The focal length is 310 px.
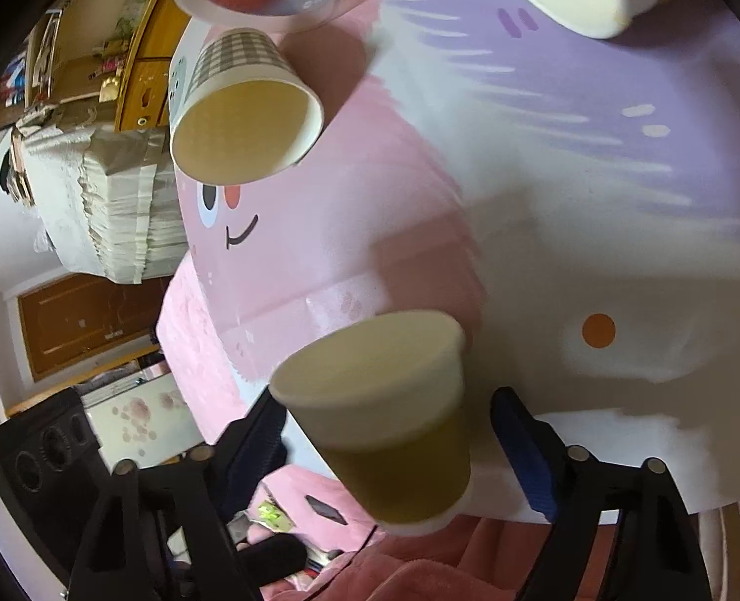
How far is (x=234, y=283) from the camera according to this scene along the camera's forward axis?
10.12 inches

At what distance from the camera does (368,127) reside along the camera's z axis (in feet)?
0.405

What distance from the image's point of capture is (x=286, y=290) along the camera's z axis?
0.200 metres

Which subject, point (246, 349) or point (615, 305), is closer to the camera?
point (615, 305)

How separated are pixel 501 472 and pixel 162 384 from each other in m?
2.750

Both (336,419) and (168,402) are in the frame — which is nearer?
(336,419)

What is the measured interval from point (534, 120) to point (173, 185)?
147.1 centimetres

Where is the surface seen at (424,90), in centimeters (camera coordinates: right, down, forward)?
(2.1, -8.6, 10.1)

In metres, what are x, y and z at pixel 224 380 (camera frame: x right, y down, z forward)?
(-0.431, 0.228, 0.802)

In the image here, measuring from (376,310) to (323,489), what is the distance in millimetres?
667

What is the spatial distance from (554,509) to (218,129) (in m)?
0.193

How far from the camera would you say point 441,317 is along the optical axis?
0.379 feet

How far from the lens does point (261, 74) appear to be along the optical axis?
9.5cm

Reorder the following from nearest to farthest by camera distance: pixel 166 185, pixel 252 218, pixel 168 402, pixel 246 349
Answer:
pixel 252 218
pixel 246 349
pixel 166 185
pixel 168 402

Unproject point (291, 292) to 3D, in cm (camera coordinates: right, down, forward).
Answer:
(-5.2, -0.5, 19.7)

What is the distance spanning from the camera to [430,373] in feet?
0.283

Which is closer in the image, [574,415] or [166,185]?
[574,415]

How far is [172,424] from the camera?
2.037 m

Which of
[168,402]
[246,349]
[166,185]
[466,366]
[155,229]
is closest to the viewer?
[466,366]

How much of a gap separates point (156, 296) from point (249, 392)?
3.231 meters

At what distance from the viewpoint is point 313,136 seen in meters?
0.142

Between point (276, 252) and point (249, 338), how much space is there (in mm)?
110

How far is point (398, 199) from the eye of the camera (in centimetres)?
12.5
